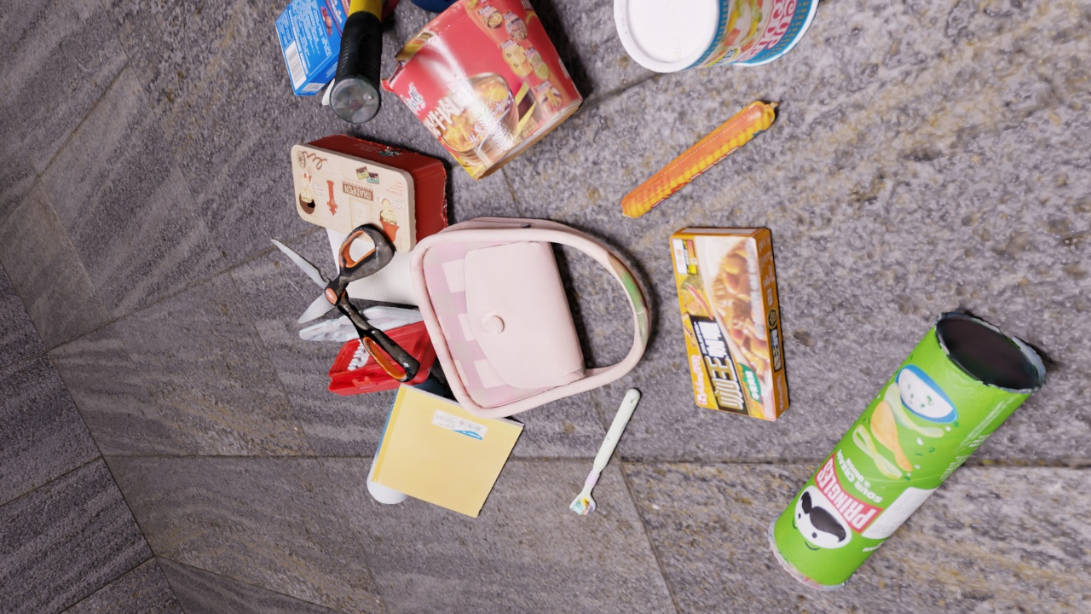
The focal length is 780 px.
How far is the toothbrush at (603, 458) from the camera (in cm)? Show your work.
Edges: (640, 391), (578, 514)
Actual size parallel to the image plane ~ 13.9 cm
Apparent size = sqrt((640 - 578)**2 + (514 - 391)**2) = 138 px
Distance from the camera = focal length * actual size / apparent size = 780 * 13.9 / 138 = 78.6 cm
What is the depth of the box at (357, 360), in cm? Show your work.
Edges: (328, 387), (436, 356)
Actual size parallel to the image plane ~ 13.5 cm
Apparent size = sqrt((436 - 328)**2 + (387 - 356)**2) = 112 px
Distance from the camera = focal length * actual size / apparent size = 780 * 13.5 / 112 = 94.0 cm
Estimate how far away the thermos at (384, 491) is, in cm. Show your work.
Edges: (432, 373), (379, 502)
Actual size parallel to the image plane ~ 17.7 cm
Apparent size = sqrt((432 - 379)**2 + (502 - 373)**2) = 139 px
Distance from the camera = focal length * actual size / apparent size = 780 * 17.7 / 139 = 99.3 cm
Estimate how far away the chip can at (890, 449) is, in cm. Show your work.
Edges: (1008, 335), (780, 564)
Actual size parallel to the image plane ~ 22.8 cm
Apparent size = sqrt((1008 - 780)**2 + (564 - 335)**2) = 323 px
Distance from the camera = focal length * actual size / apparent size = 780 * 22.8 / 323 = 55.1 cm
